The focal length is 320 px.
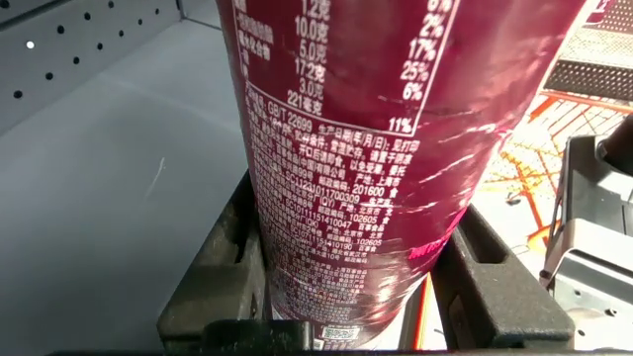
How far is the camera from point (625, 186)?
1.365ft

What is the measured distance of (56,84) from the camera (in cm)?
23.8

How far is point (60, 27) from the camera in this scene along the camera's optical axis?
0.233m

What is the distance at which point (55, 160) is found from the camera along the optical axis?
0.666 feet

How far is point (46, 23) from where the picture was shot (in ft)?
0.730

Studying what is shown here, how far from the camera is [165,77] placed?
0.270 metres

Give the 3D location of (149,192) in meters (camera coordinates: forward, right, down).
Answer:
(0.198, -0.102, 0.006)

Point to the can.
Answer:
[376,148]

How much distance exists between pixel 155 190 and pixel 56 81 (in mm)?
129

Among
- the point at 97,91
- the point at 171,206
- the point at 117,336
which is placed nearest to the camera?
the point at 117,336

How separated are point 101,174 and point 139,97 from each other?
79 millimetres

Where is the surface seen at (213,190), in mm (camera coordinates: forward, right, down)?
(207, -66, 5)

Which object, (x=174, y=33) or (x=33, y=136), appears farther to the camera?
(x=174, y=33)

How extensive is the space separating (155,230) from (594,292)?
1.433 feet

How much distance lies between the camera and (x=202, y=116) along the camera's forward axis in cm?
24.7

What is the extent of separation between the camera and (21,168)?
0.196 m

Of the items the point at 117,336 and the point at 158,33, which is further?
the point at 158,33

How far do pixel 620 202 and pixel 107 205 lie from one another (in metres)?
0.560
